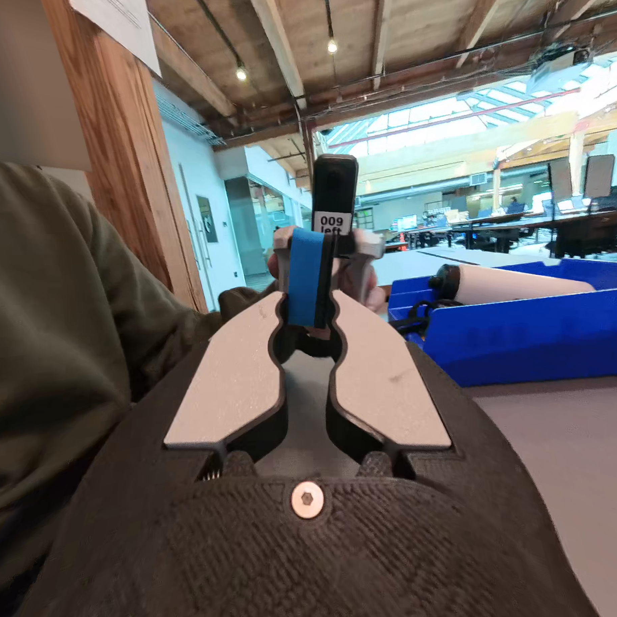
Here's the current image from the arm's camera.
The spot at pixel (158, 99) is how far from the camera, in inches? Looks like 134.2 in.
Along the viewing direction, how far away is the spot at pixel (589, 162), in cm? I'd say 217.7 cm.
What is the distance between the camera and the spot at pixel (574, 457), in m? About 0.209 m.
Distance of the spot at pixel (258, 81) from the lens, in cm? 421.4 cm, roughly.
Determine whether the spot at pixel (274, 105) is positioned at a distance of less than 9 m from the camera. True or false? True
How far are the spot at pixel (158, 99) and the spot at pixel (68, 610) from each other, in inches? Roughly 183.9 in.
